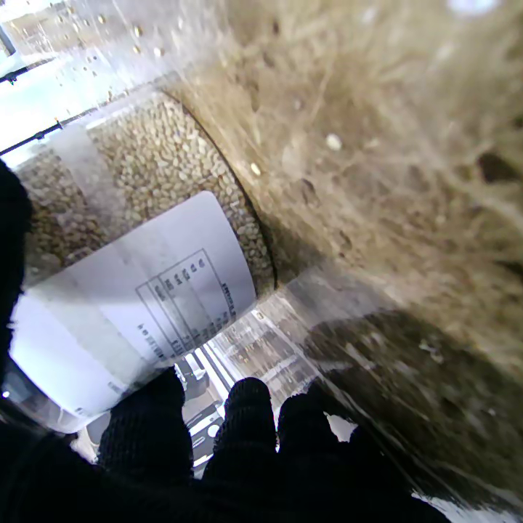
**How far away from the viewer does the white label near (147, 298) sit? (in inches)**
I'd say 4.0in.

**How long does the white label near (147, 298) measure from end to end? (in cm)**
It measures roughly 6.1cm.

